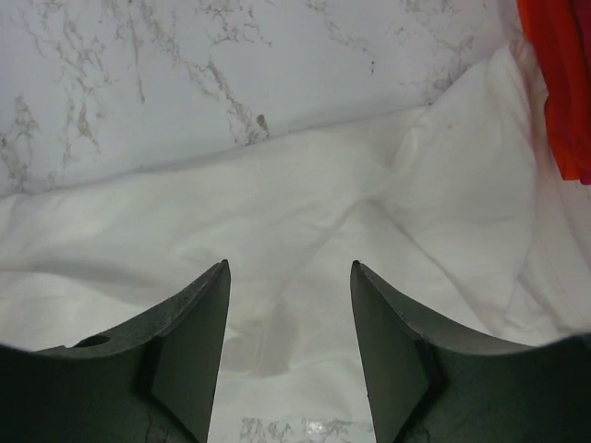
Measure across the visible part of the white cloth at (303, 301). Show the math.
Real size ≈ 21.9 cm
Endpoints: (256, 145), (339, 418)
Size in pixels = √((339 − 256)² + (418 − 145)²) = 285 px
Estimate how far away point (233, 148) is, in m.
0.30
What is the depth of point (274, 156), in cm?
28.5
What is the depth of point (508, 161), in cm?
21.1
